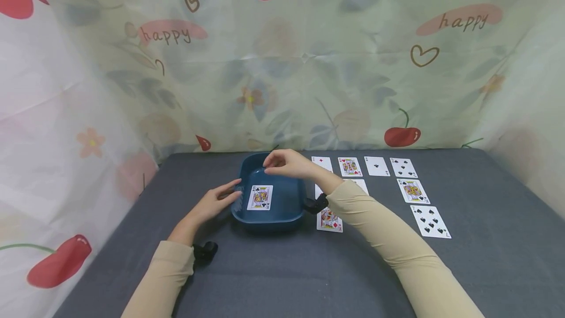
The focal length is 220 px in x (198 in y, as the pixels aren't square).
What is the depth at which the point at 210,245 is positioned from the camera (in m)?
0.448

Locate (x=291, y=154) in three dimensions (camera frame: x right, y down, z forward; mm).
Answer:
(19, -10, 439)

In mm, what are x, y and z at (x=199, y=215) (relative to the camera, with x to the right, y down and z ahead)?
(-160, 120, 425)

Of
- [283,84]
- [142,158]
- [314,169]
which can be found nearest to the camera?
[314,169]

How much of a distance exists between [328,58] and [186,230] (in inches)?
19.79

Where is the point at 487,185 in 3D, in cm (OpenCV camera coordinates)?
(52.7, 7.5, 56.2)

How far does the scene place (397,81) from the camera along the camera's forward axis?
1.791 feet

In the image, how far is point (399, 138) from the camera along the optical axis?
661 mm

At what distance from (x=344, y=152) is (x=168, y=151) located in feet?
1.911

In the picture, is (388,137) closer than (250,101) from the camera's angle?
No

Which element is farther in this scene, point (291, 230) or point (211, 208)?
point (291, 230)

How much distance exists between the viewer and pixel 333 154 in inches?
27.48

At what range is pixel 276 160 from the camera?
482mm

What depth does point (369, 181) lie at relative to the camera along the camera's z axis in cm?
59.5

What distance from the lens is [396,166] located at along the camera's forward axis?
63.6cm

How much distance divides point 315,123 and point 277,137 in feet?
0.406

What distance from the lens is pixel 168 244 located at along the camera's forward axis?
1.237 ft

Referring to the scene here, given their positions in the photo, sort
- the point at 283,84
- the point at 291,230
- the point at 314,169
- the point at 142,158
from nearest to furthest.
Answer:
the point at 314,169, the point at 291,230, the point at 283,84, the point at 142,158

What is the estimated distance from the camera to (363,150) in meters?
0.708

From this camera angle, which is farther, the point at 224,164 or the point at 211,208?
the point at 224,164

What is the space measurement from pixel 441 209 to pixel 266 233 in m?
0.413

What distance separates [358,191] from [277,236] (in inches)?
8.77

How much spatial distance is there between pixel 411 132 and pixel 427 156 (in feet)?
0.360
